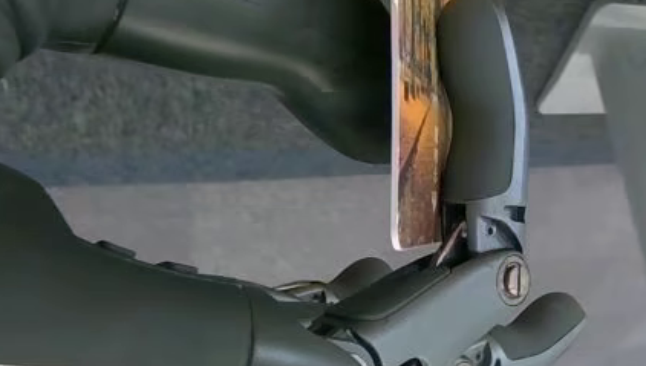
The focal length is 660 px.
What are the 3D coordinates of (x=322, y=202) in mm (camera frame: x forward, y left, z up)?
(1611, -4, -47)

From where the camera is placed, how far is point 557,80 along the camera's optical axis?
54.36 inches

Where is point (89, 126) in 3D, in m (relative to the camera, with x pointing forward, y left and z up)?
(1.270, 0.410, 0.104)

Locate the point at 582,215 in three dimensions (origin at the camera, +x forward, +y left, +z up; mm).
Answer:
(1983, -817, -103)

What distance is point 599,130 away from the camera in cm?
163.4

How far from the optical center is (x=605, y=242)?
2166mm

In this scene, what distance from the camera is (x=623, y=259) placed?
2331 millimetres

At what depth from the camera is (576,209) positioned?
1935 mm

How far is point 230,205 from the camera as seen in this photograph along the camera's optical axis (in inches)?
60.72

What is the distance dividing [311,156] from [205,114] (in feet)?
0.878

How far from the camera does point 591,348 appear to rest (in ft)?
9.931

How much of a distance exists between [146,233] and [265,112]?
0.429 meters

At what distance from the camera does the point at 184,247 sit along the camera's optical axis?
1.620 meters

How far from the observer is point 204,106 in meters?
1.289
